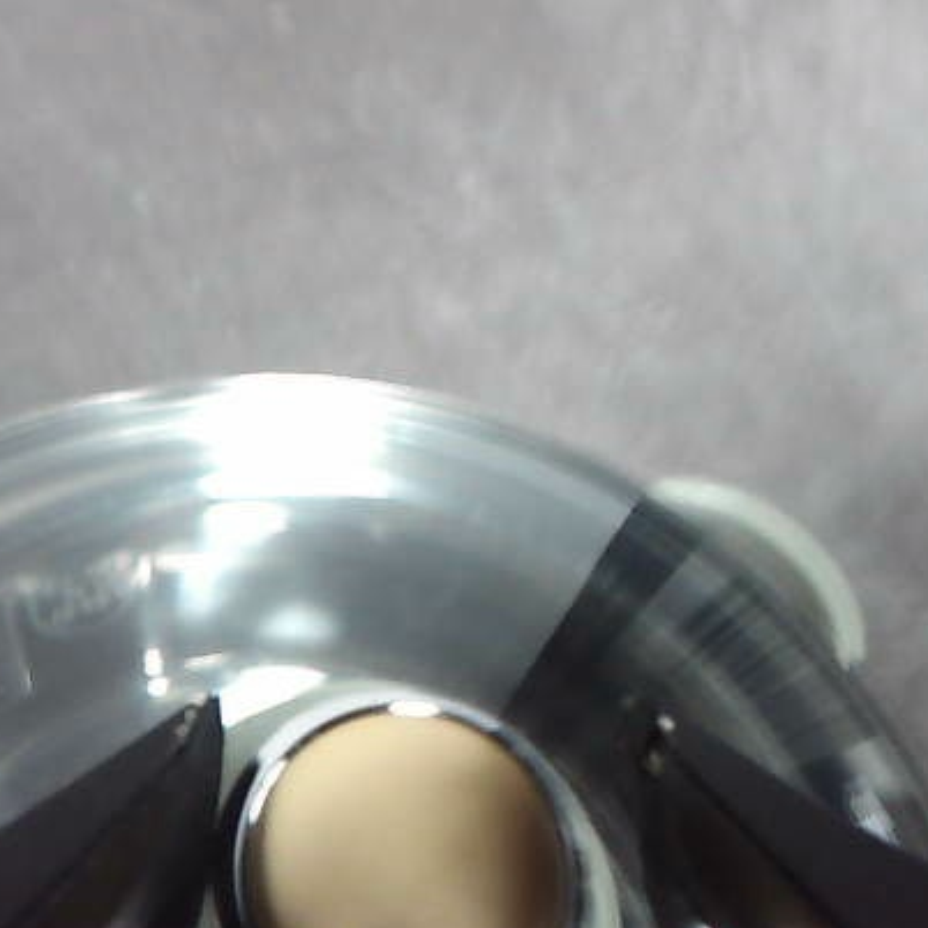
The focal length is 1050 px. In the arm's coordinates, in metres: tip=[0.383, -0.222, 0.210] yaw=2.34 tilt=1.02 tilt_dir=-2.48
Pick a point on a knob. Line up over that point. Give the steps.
Knob: pixel (402, 873)
Going straight down, the gripper lands at: (420, 734)
Gap right in the picture ≈ -0.003 m
Gap up in the picture ≈ -0.017 m
Picture right, in the arm's axes = (cos(yaw), sin(yaw)) = (cos(2.34), sin(2.34)) = (-0.696, 0.718)
Picture up, in the arm's axes = (-sin(yaw), cos(yaw)) = (-0.718, -0.696)
Move = gap right · picture right + gap up · picture up = -0.003 · (-0.696, 0.718) + (-0.017) · (-0.718, -0.696) = (0.014, 0.010) m
New position = tip + move = (0.383, -0.222) + (0.014, 0.010) = (0.397, -0.212) m
Length of the move = √(0.014² + 0.010²) = 0.017 m
Lined up already (within 0.02 m)? 0.017 < 0.02, so yes
